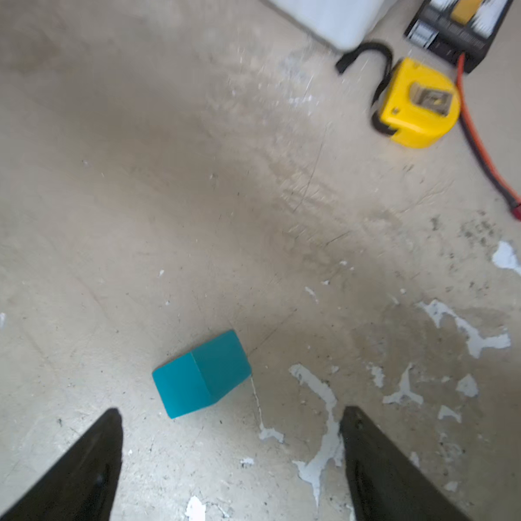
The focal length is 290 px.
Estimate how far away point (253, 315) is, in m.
0.199
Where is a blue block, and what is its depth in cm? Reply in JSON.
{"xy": [199, 377], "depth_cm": 16.2}
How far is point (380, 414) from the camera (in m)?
0.190
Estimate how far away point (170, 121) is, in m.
0.229
